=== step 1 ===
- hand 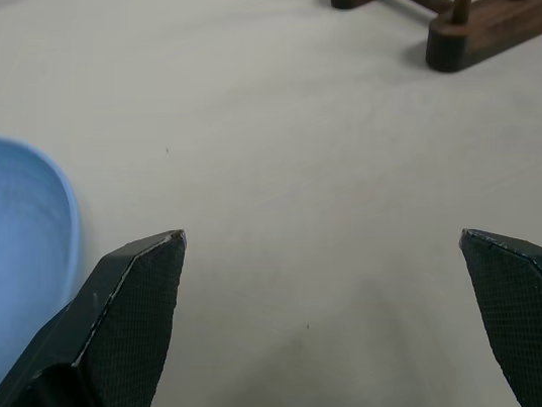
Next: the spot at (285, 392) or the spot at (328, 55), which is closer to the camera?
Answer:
spot at (285, 392)
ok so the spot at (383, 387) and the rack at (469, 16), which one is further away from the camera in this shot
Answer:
rack at (469, 16)
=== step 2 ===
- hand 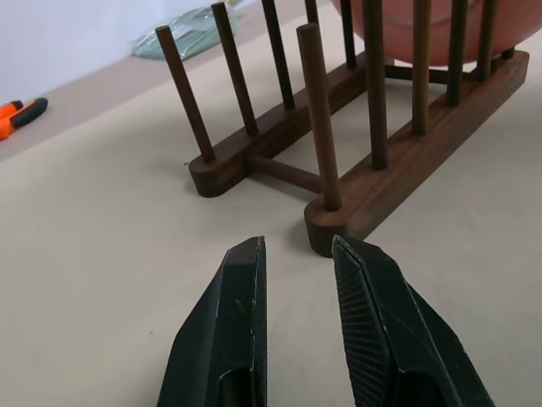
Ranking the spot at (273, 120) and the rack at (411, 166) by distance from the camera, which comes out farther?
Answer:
spot at (273, 120)
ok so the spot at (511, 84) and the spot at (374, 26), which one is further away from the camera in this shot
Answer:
spot at (511, 84)
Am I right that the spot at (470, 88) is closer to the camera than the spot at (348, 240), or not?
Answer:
No
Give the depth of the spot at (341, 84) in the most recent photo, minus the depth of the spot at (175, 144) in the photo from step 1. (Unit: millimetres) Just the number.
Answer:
103
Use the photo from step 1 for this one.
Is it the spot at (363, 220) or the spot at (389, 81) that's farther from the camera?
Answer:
spot at (389, 81)
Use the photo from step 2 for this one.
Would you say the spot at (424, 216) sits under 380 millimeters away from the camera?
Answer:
Yes
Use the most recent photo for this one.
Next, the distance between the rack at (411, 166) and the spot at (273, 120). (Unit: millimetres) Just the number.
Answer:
104
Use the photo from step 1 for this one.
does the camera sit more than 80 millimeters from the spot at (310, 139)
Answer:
Yes
